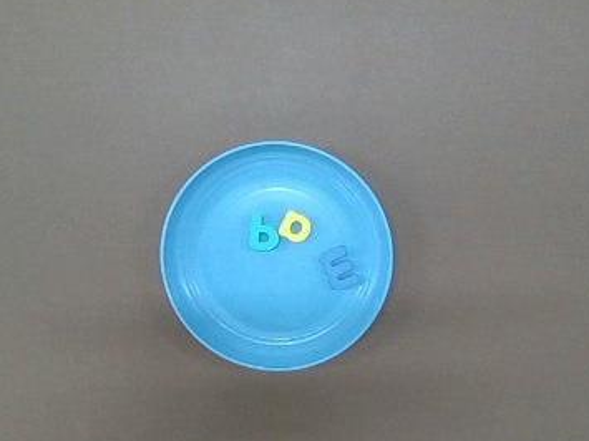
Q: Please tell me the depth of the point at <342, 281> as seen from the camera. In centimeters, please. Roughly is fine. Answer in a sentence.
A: From where the picture was taken, the point at <342, 281> is about 56 cm away.
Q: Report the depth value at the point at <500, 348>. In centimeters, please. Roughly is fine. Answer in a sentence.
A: In this image, the depth of the point at <500, 348> is roughly 57 cm.
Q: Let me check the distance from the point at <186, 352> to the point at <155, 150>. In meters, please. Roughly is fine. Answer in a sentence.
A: The vector from the point at <186, 352> to the point at <155, 150> has a length of 0.18 m.
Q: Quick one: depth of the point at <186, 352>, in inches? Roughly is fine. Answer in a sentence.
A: Along the camera's viewing axis, the point at <186, 352> is 23 in out.
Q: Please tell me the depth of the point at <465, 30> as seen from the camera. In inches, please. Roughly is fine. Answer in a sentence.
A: The distance from the camera to the point at <465, 30> is 22 in.
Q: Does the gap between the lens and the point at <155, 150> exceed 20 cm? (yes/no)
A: yes
